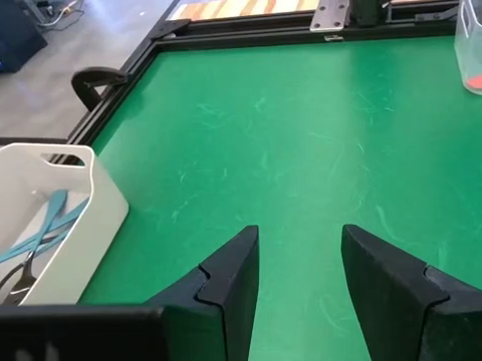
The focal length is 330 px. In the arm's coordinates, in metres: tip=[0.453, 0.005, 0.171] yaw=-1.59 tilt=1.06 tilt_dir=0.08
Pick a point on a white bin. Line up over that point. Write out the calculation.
White bin: pixel (16, 226)
Going straight down, the gripper lands at: (329, 358)
Gap right in the picture: about -0.338 m
Gap up in the picture: about 0.147 m
Picture right, in the arm's axes = (cos(yaw), sin(yaw)) = (cos(-1.59), sin(-1.59)) = (-0.019, -1.000)
Picture up, in the arm's axes = (-sin(yaw), cos(yaw)) = (1.000, -0.019)
Move = gap right * picture right + gap up * picture up = -0.338 * (-0.019, -1.000) + 0.147 * (1.000, -0.019) = (0.153, 0.335) m
New position = tip + move = (0.453, 0.005) + (0.153, 0.335) = (0.606, 0.340) m
Length of the move = sqrt(0.153^2 + 0.335^2) = 0.368 m
Lined up before moving (within 0.02 m)? 0.368 >= 0.02, so no
